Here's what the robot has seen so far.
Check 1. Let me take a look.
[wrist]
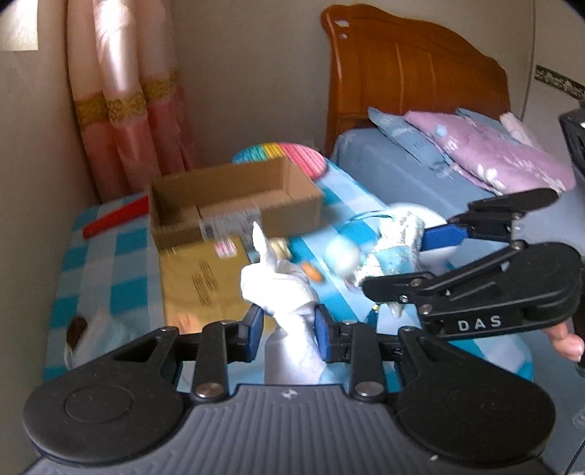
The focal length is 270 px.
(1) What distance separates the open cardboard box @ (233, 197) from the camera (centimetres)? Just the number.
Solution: 44.7
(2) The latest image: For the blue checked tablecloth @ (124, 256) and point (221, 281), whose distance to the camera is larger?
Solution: blue checked tablecloth @ (124, 256)
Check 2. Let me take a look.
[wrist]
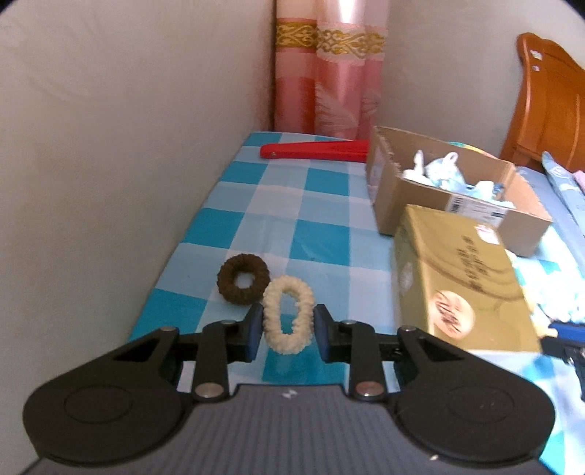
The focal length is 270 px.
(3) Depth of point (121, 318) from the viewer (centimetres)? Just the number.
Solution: 17.1
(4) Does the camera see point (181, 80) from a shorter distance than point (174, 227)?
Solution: Yes.
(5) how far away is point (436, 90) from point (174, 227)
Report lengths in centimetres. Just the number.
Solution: 112.3
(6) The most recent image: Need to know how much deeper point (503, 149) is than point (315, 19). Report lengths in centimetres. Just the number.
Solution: 45.0
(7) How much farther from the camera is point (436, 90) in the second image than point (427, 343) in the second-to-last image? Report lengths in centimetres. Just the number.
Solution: 78.1
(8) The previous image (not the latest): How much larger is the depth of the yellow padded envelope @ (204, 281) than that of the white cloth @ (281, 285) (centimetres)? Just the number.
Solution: 9.8
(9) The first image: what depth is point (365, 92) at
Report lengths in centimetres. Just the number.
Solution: 104.5
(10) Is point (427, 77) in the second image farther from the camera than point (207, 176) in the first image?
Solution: Yes.
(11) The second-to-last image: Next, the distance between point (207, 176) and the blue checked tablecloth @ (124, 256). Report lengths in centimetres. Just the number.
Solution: 18.0
